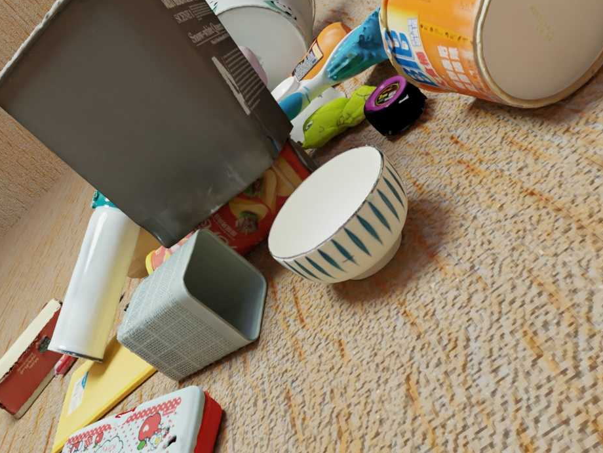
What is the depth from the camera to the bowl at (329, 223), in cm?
47.7
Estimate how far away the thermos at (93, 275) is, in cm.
75.2
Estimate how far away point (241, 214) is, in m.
0.618
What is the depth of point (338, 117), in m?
0.688
